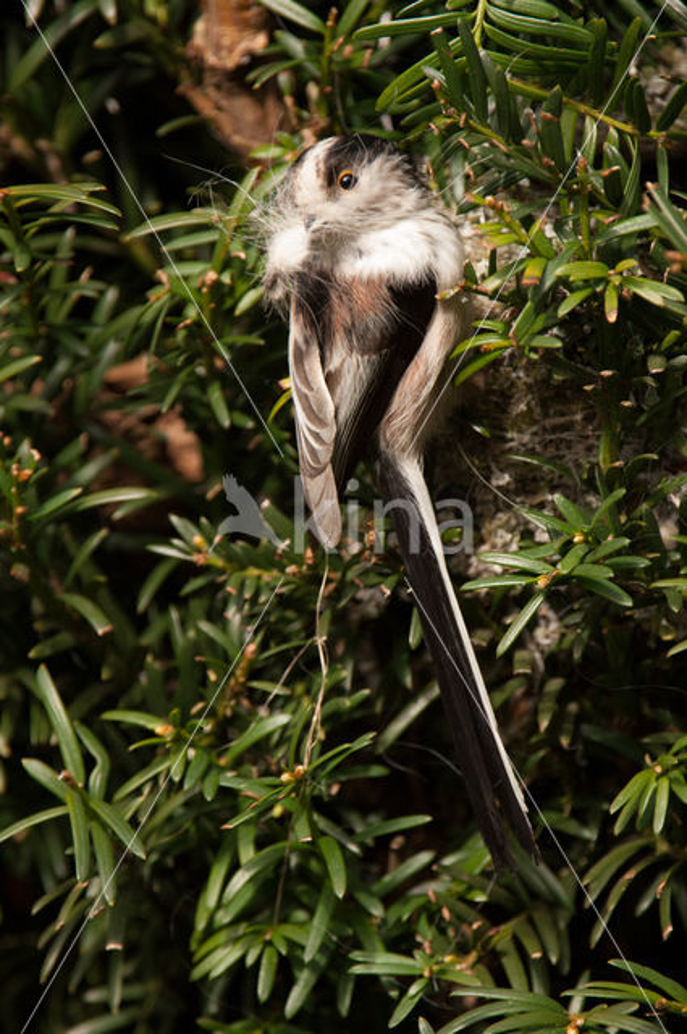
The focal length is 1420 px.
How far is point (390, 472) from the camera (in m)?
0.26
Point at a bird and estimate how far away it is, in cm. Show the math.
Location: (387, 399)
Opposite edges: (328, 141), (497, 865)
Size in pixels = sqrt((497 - 328)^2 + (865 - 141)^2) = 743 px
Actual size ≈ 13.6 cm
Depth = focal length * actual size / size in pixels = 1420 * 13.6 / 743 = 26.0 cm
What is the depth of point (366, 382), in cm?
26.0
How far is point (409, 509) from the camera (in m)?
0.25
